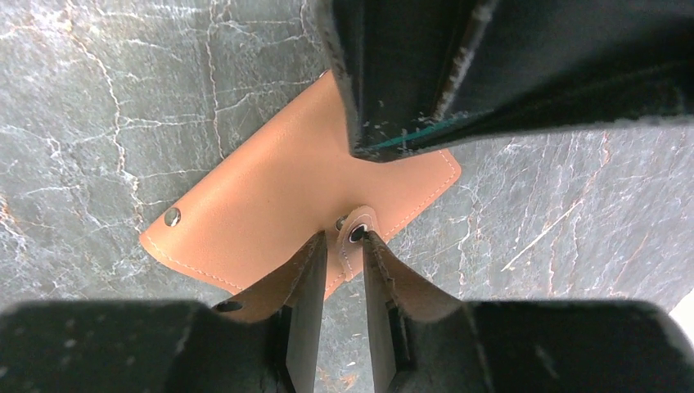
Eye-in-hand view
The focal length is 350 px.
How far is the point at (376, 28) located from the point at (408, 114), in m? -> around 0.028 metres
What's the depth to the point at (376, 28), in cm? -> around 6.5 centimetres
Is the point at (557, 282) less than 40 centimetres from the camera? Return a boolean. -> true
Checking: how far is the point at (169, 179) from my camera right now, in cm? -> around 12.8 centimetres
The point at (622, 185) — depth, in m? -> around 0.233 metres
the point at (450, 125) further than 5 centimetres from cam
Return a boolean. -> true
